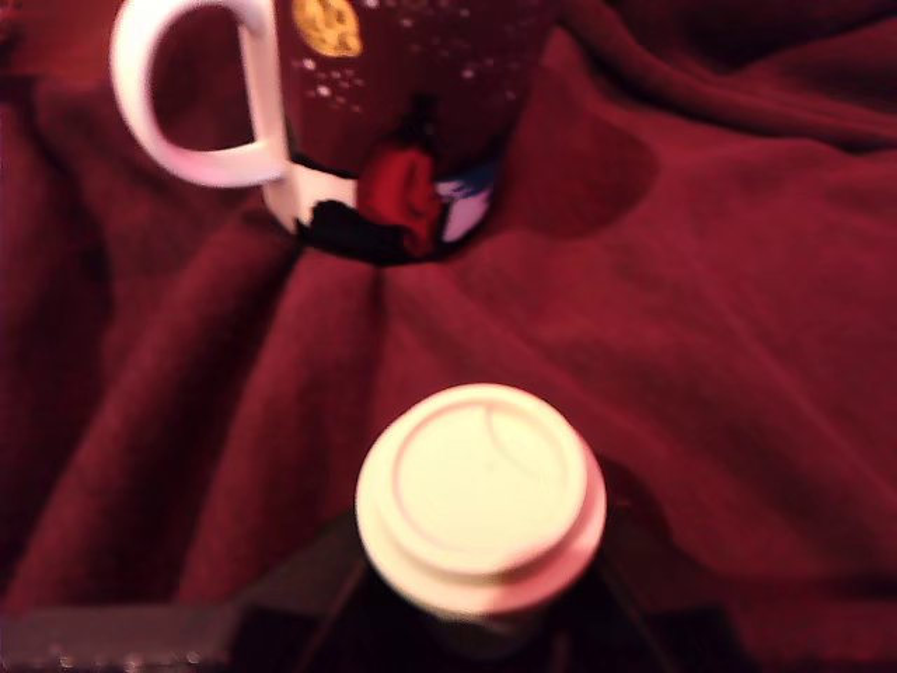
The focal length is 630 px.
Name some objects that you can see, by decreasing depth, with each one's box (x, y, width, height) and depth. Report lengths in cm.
- red cloth: [0, 0, 897, 669], 19.7 cm
- red cloth: [356, 143, 88, 114], 16.1 cm
- dark red mug: [111, 0, 445, 264], 14.8 cm

